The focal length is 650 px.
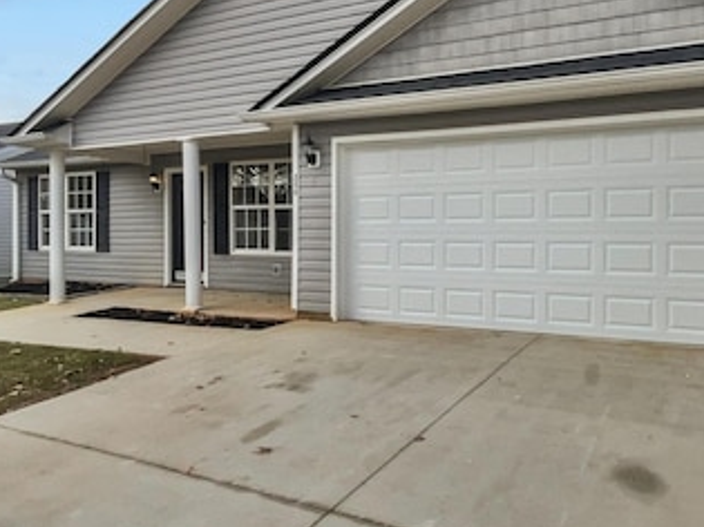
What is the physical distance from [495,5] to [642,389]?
4.98 m

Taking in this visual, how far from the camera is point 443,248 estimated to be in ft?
26.3

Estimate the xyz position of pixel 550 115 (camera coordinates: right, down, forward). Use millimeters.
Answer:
(2250, -1652, 7188)

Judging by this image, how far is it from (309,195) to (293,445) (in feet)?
17.0

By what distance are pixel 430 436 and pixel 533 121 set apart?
4.37m

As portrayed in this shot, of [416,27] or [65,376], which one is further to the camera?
[416,27]

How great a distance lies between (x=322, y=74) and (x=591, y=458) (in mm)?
6426

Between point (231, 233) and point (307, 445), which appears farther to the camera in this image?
point (231, 233)

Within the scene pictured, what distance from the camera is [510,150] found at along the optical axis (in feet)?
24.8

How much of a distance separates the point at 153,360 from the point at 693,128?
6.13 metres

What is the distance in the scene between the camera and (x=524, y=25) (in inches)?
299

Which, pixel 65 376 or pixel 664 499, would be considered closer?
pixel 664 499

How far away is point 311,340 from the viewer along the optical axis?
7.63 metres

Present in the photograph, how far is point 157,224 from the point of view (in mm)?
14414

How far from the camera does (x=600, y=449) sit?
12.7 ft

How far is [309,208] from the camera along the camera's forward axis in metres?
9.09

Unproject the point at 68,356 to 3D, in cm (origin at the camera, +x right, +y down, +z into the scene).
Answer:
(-302, 103, 750)

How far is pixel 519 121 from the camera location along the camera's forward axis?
292 inches

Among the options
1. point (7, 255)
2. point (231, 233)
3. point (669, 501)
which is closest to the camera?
point (669, 501)

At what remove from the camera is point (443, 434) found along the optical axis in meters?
4.33

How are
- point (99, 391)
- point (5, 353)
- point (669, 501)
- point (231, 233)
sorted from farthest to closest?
point (231, 233) → point (5, 353) → point (99, 391) → point (669, 501)

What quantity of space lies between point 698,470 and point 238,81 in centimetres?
937

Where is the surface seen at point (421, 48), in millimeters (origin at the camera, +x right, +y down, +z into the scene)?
(908, -2657, 8249)
